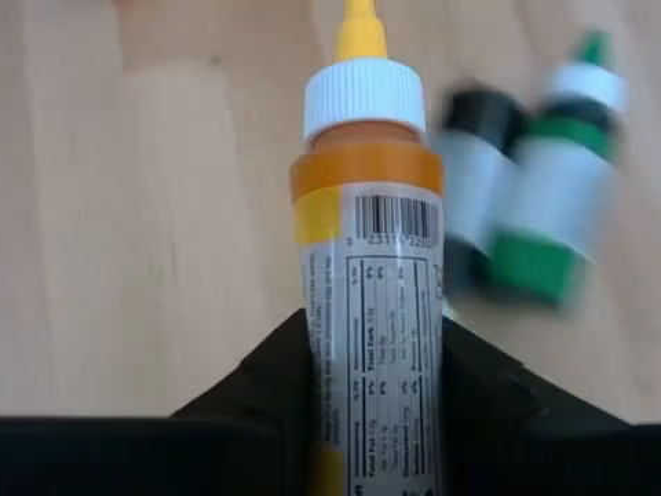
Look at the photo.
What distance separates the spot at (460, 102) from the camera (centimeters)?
roughly 17.4 centimeters
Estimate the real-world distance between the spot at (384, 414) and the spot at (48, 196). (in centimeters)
roughly 19.7 centimeters
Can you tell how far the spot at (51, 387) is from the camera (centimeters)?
roughly 18.6 centimeters
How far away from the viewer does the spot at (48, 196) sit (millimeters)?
roughly 204 millimeters
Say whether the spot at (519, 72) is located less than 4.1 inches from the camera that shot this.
no
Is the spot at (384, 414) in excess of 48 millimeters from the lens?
yes
